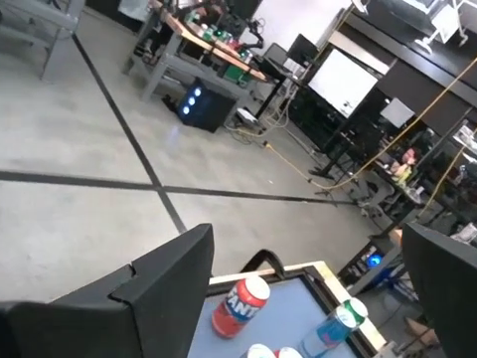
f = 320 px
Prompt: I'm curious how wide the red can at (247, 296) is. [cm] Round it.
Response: Roughly 6cm.

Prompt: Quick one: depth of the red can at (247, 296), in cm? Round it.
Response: Close to 58cm.

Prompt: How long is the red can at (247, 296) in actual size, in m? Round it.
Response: I make the red can at (247, 296) about 0.13m.

